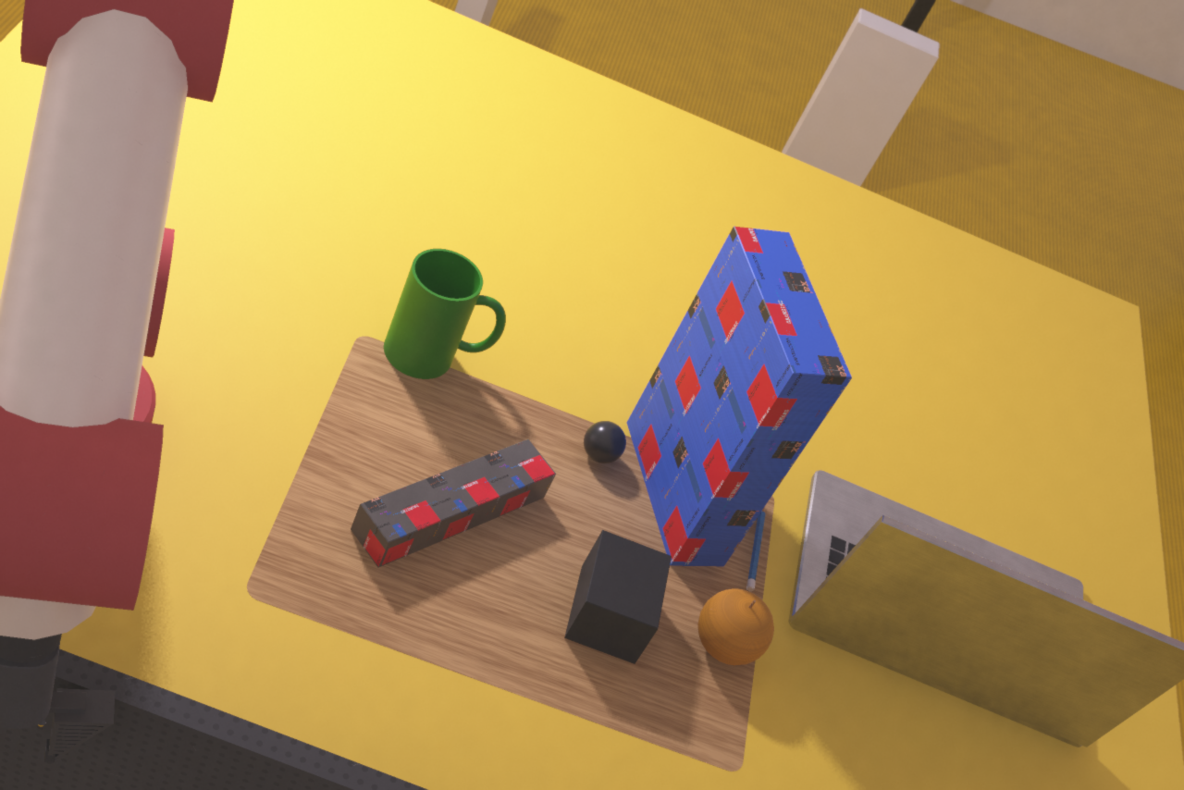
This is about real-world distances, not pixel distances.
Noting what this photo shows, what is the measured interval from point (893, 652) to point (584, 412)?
39.1 centimetres

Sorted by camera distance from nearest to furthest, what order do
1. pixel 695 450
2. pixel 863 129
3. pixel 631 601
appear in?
pixel 631 601, pixel 695 450, pixel 863 129

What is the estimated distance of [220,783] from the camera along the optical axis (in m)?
1.049

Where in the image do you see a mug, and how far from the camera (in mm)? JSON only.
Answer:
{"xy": [437, 318], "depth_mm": 1468}

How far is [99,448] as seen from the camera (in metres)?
0.824

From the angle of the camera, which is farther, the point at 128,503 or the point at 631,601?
the point at 631,601

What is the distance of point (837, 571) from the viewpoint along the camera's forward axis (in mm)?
1386

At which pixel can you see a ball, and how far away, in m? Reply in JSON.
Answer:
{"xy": [604, 441], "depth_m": 1.505}

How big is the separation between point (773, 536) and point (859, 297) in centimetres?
43.9

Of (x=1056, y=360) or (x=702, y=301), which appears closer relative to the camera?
(x=702, y=301)

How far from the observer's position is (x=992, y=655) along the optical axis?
1.420 m

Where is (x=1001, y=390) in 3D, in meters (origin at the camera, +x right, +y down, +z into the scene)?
(0.493, -0.005, 1.844)

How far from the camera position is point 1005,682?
1446 millimetres

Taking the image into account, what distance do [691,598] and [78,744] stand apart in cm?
62.9

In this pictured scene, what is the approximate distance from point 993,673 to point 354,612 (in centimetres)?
60.1

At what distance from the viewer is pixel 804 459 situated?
1.643m

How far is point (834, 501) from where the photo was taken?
159.7cm

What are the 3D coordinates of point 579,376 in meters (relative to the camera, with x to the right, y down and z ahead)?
(-0.013, -0.019, 1.609)

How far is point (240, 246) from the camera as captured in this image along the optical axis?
156.7 centimetres
